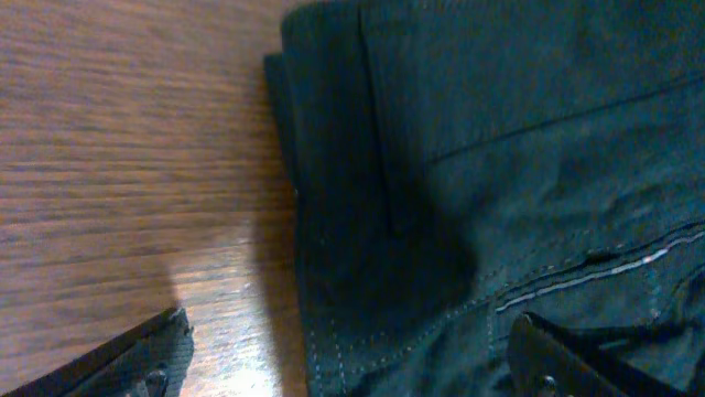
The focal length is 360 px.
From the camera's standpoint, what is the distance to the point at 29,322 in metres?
0.09

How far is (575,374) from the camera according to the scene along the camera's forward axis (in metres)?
0.07

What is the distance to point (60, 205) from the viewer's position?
0.311ft

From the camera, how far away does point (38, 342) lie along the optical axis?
0.09m

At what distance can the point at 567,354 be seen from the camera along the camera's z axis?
70 millimetres

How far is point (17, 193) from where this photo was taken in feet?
0.30

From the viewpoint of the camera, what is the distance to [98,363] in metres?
0.06

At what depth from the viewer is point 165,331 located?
0.270ft

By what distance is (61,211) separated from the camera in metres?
0.10

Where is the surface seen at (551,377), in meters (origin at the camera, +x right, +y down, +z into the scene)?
(0.044, 0.039, 0.077)
